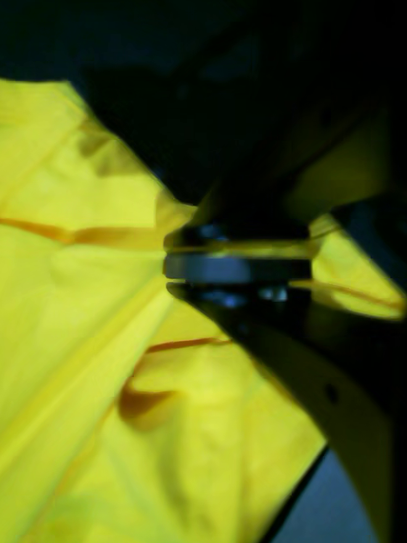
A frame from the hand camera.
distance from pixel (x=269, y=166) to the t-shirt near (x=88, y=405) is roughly 12.8 centimeters
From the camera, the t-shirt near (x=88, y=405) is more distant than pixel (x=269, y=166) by 7.9 centimeters.
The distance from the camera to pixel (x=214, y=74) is 15.9 centimeters.
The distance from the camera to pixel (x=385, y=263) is 17.6 centimeters.
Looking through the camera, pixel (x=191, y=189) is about 16.3 centimeters away.
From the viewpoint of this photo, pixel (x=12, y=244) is 13.4 centimeters away.
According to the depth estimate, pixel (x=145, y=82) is 15.4 centimeters from the camera.
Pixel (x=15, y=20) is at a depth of 14.2 centimeters.
